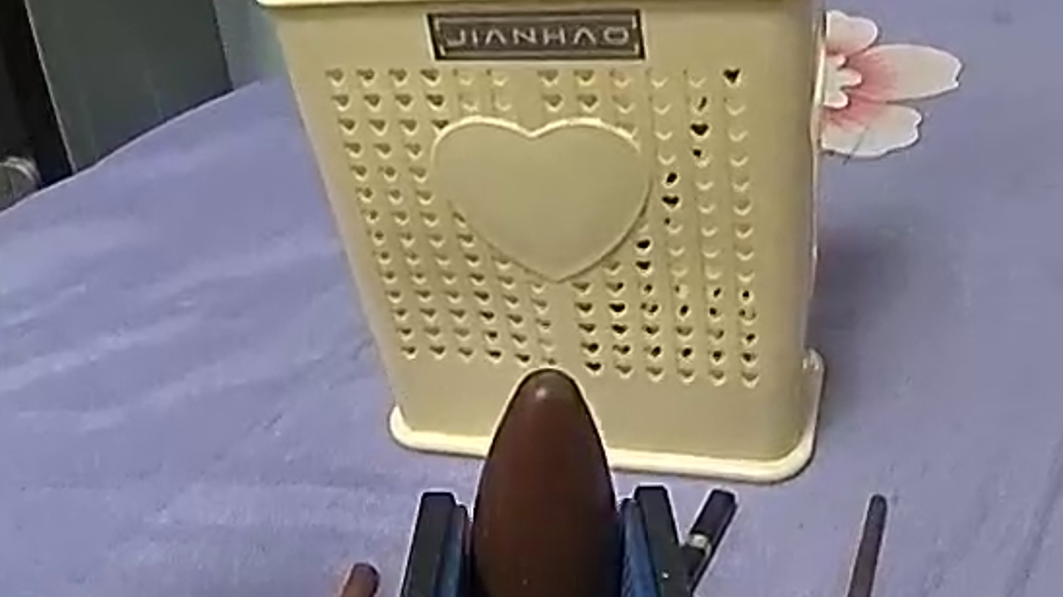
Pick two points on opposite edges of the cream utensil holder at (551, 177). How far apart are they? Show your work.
Actual size ≈ 13.1 cm
Edge pixels: (322, 176), (814, 188)
Apparent size = √((814 − 322)² + (188 − 176)²) = 492 px
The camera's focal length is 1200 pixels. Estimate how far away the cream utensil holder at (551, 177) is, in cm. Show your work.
Distance from the camera = focal length × actual size / apparent size = 1200 × 13.1 / 492 = 32.0 cm
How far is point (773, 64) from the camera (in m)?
0.268
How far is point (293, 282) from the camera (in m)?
0.461
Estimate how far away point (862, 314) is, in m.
0.398
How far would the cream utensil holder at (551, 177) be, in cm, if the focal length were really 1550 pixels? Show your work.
Distance from the camera = focal length × actual size / apparent size = 1550 × 13.1 / 492 = 41.3 cm
